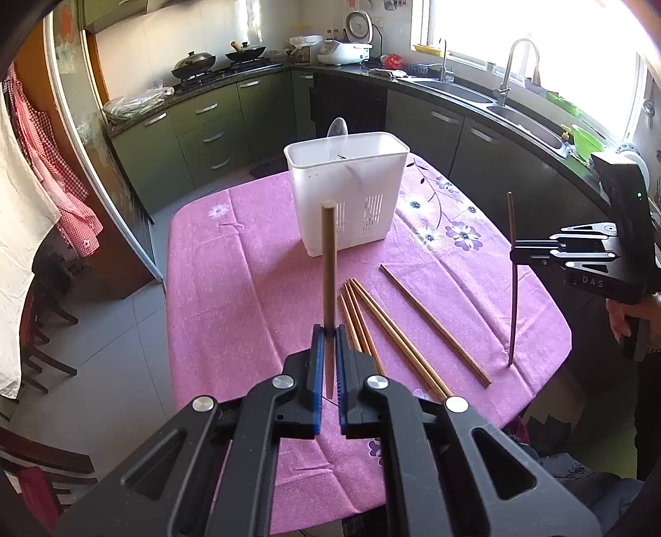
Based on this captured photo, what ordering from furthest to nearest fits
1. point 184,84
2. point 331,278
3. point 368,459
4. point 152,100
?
1. point 184,84
2. point 152,100
3. point 368,459
4. point 331,278

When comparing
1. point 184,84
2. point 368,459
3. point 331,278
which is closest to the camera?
point 331,278

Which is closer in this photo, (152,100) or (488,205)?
(488,205)

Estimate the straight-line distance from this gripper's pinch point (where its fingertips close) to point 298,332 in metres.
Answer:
0.19

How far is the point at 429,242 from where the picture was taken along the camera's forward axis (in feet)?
1.29

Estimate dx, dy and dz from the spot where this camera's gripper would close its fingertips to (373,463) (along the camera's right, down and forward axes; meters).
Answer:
(0.049, 0.171, 0.081)

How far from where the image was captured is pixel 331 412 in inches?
9.84

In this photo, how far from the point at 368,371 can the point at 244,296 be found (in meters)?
0.28

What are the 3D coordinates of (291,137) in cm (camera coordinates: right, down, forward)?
(-28.5, -104.5, 179.6)

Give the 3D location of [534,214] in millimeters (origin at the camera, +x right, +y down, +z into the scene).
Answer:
(749, -204, 682)

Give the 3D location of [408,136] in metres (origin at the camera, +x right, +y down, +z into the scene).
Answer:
(0.367, -0.612, 1.001)

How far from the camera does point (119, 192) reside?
1.00m

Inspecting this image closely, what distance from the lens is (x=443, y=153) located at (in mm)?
906

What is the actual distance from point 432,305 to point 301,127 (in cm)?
178.0

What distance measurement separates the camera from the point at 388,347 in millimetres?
293

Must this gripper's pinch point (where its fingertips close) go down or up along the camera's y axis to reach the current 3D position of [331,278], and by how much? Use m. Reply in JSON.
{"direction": "up", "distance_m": 0.031}

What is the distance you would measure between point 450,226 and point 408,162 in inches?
8.74

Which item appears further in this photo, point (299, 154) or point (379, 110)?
point (379, 110)

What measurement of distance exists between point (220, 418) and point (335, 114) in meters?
1.57

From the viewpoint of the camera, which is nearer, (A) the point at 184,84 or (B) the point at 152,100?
(B) the point at 152,100

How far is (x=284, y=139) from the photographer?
5.805 feet

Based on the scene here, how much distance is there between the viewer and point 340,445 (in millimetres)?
227

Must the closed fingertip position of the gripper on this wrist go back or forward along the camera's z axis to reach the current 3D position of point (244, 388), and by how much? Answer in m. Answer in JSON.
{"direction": "forward", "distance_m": 0.134}

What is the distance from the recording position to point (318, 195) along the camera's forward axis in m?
0.28

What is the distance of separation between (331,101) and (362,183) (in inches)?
51.47

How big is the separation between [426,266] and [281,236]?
0.23 meters

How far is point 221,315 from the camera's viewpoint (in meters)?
0.32
